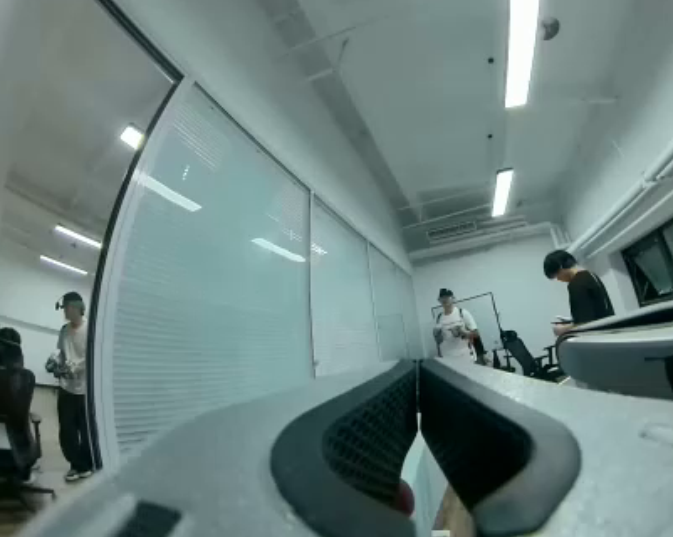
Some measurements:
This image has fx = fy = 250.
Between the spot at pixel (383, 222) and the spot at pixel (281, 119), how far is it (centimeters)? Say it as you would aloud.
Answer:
One hundred ninety-three centimetres
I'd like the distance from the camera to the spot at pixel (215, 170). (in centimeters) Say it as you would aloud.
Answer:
One hundred eleven centimetres
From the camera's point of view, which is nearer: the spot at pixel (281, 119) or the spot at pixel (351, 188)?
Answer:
The spot at pixel (281, 119)
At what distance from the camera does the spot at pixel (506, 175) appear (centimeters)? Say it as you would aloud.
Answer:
Two hundred twenty-one centimetres
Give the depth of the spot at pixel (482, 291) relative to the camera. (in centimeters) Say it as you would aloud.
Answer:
Three hundred sixty-six centimetres
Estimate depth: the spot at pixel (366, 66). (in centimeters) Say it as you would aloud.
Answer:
One hundred sixty-six centimetres
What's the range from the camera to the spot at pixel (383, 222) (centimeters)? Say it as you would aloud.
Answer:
Three hundred sixteen centimetres
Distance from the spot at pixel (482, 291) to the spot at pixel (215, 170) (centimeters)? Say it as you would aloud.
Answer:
Three hundred ninety-four centimetres
